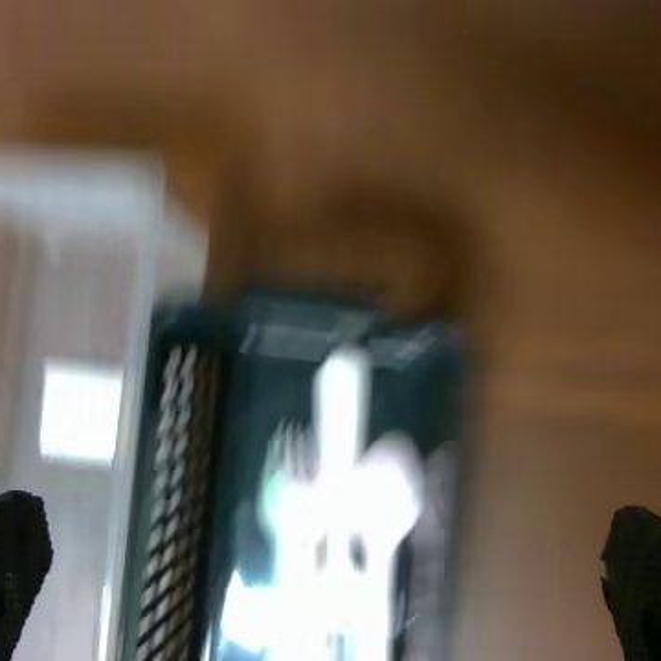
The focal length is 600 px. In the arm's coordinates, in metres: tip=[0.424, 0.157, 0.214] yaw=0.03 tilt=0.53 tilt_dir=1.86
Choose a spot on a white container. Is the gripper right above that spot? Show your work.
White container: pixel (35, 248)
Spot straight below the gripper: (385, 430)
Gap right in the picture ≈ -0.201 m
Gap up in the picture ≈ 0.099 m
Picture right, in the arm's axes = (cos(yaw), sin(yaw)) = (cos(0.03), sin(0.03)) = (1.000, 0.030)
Picture up, in the arm's axes = (-sin(yaw), cos(yaw)) = (-0.030, 1.000)
Move = gap right * picture right + gap up * picture up = -0.201 * (1.000, 0.030) + 0.099 * (-0.030, 1.000) = (-0.204, 0.093) m
Target = tip + move = (0.424, 0.157) + (-0.204, 0.093) = (0.220, 0.250) m
Length of the move = sqrt((-0.204)^2 + 0.093^2) = 0.224 m
Lined up (within 0.02 m)? 0.224 >= 0.02, so no
